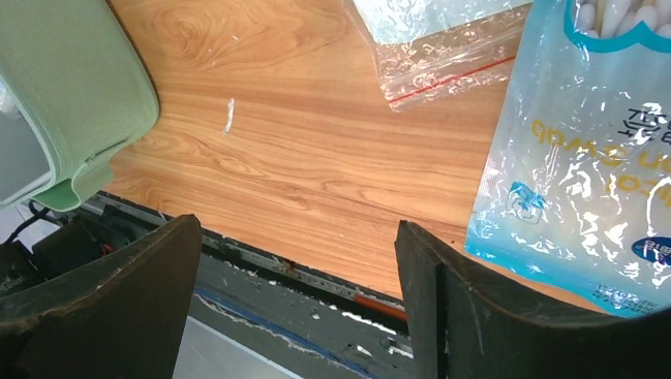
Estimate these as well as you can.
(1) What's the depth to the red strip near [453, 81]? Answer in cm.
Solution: 17.6 cm.
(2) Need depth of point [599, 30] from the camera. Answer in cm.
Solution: 12.8 cm.
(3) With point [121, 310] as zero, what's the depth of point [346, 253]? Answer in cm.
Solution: 19.0 cm.
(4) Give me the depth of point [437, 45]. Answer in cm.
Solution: 17.0 cm.
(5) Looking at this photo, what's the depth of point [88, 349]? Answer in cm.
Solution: 7.7 cm.
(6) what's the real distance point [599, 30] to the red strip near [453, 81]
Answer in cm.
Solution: 5.6 cm.
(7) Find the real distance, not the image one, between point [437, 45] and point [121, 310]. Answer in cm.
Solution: 14.1 cm.
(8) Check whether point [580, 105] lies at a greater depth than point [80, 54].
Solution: No.
